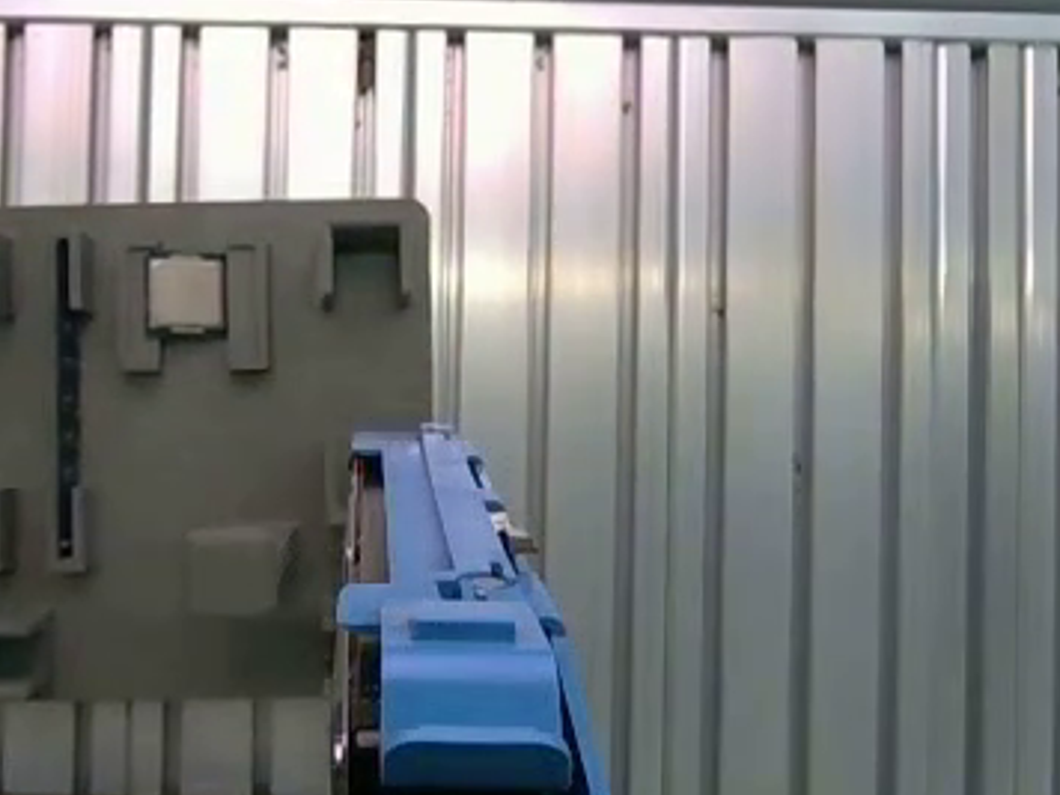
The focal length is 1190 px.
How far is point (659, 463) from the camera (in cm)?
53.0
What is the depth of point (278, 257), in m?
0.52
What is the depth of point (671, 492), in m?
0.53
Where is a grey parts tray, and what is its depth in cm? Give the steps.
Pixel: (177, 364)
Opposite edges: (195, 206), (195, 695)
Span in pixels = 695 - 206 = 489 px
Real span: about 21.5 cm
Depth = focal length * real span / span in pixels = 1190 * 21.5 / 489 = 52.3 cm
